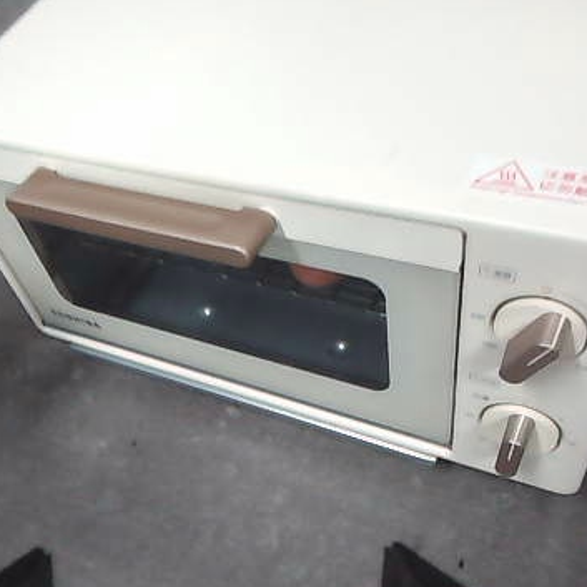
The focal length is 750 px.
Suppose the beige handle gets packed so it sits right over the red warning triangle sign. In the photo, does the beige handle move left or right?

right

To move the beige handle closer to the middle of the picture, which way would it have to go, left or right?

right

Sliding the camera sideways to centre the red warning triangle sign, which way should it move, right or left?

right

